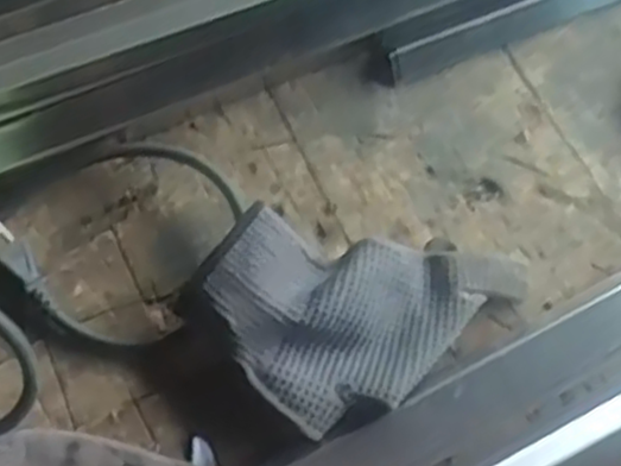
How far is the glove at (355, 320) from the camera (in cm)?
52.2
